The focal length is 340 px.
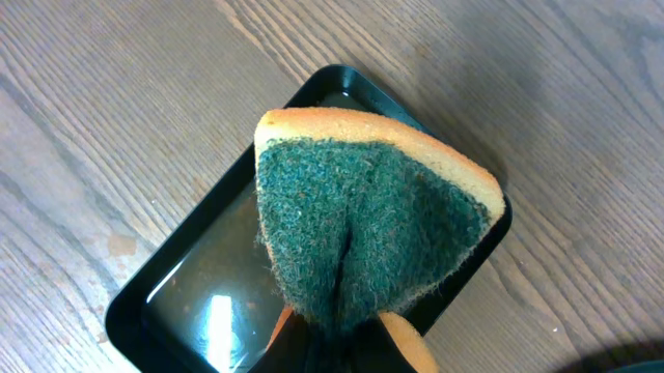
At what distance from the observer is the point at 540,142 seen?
0.29 m

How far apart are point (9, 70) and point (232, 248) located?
26.8cm

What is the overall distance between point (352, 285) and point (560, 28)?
351 millimetres

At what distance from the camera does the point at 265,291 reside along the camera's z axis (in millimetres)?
282

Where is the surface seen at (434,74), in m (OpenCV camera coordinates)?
(0.090, -0.102, 0.304)

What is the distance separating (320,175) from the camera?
0.236 feet

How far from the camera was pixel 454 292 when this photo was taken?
249 millimetres

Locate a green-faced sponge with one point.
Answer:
(363,219)

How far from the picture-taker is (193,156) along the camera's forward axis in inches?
11.75

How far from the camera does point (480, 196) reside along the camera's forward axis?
69 mm

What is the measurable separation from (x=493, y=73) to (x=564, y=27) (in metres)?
0.08

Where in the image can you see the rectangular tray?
[188,302]

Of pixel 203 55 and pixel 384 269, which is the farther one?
pixel 203 55

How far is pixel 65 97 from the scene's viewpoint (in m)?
0.31

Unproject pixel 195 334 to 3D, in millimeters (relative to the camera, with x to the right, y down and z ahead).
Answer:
(-116, 123, 279)

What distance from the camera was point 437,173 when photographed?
0.231 feet

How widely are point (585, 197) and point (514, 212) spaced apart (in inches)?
2.55

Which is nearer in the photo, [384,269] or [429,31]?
[384,269]
